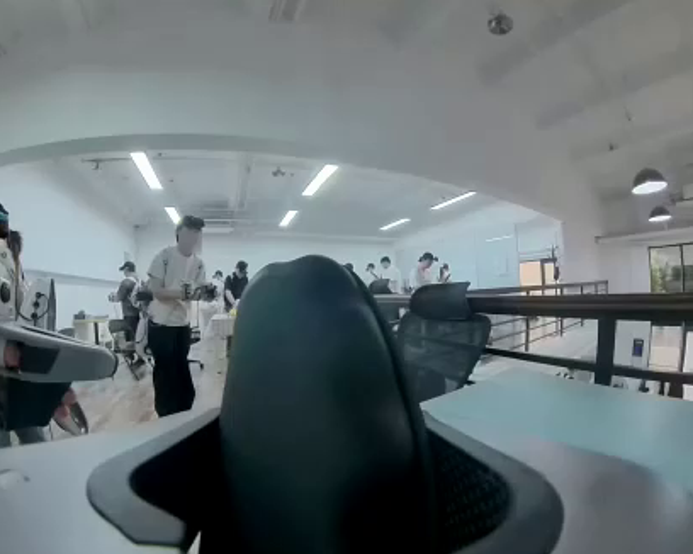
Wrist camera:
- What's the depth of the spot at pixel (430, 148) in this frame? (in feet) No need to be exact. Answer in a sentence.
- The spot at pixel (430, 148) has a depth from the camera of 8 ft.
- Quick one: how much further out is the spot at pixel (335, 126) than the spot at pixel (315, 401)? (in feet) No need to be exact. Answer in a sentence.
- From the viewpoint, the spot at pixel (335, 126) is farther than the spot at pixel (315, 401) by approximately 6 ft.
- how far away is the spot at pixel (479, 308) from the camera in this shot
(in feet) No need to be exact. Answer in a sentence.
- Along the camera's viewing axis, the spot at pixel (479, 308) is 3 ft out.
